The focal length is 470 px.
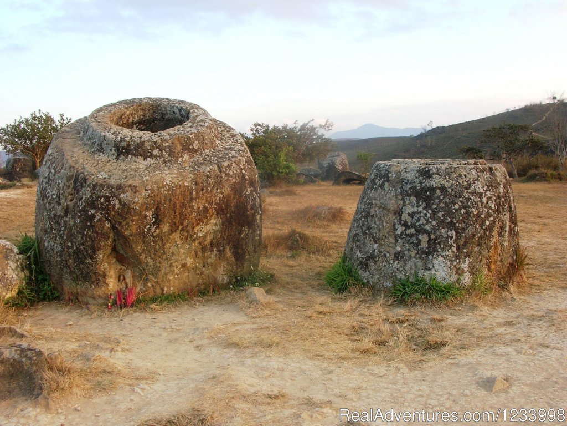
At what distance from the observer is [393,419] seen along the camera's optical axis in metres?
2.99

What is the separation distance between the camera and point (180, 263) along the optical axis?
5.62 meters

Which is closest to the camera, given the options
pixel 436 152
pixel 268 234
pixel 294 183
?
pixel 268 234

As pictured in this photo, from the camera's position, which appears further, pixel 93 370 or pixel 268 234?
pixel 268 234

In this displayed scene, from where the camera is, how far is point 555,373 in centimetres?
352

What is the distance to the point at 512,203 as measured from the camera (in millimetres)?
5887

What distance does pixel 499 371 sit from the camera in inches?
142

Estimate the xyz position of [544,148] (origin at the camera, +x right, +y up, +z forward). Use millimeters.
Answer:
(13784, 3406, 24859)

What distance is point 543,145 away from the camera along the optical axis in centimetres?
2455

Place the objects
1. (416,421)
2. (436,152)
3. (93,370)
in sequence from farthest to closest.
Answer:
(436,152) → (93,370) → (416,421)

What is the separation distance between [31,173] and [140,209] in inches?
906

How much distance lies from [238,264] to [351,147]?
75.7 meters

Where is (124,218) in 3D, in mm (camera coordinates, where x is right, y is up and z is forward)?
(-1751, -64, 5180)

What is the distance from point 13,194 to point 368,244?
13615 millimetres

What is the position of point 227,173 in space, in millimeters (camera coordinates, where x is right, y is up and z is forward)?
(-692, 485, 5855)

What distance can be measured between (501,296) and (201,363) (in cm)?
360

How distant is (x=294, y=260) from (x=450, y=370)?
4.26m

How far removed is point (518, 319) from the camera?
4812 mm

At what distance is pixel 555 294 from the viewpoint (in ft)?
18.2

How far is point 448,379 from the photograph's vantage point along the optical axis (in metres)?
3.54

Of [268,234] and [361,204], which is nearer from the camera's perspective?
[361,204]

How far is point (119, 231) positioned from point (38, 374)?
217cm

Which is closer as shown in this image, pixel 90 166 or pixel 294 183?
pixel 90 166
